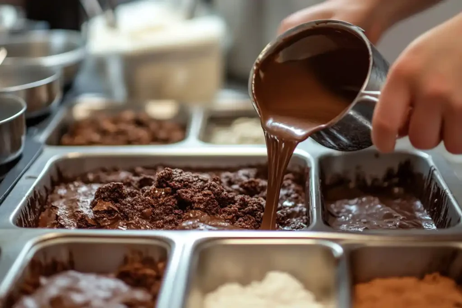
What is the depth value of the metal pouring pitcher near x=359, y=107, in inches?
24.8 inches

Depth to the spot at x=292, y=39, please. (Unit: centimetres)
69.5 centimetres

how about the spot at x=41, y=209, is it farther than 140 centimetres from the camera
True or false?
false

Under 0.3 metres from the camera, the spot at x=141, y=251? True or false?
false

